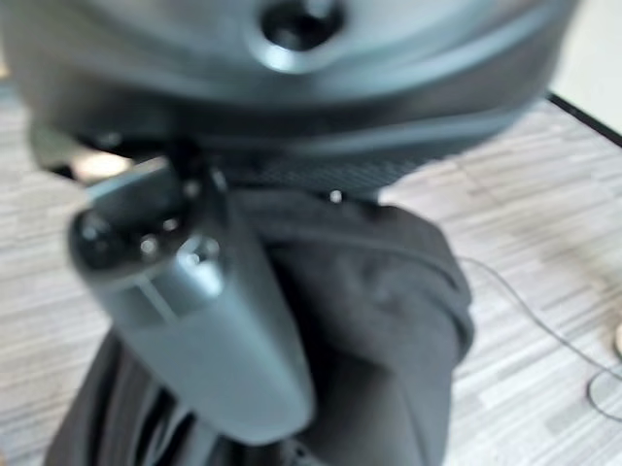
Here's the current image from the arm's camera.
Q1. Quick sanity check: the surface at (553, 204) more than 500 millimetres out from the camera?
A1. Yes

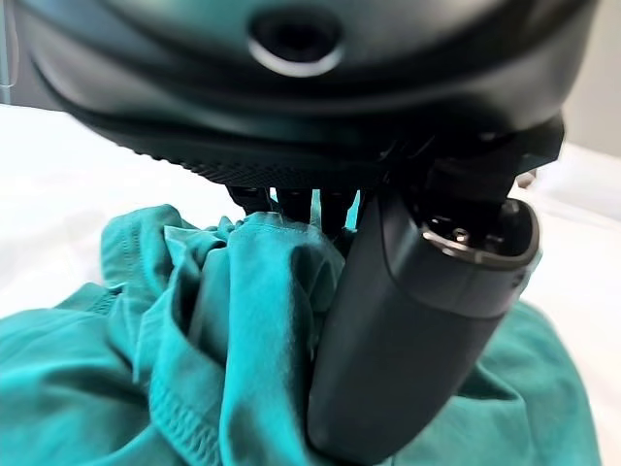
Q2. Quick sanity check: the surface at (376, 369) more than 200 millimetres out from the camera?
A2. No

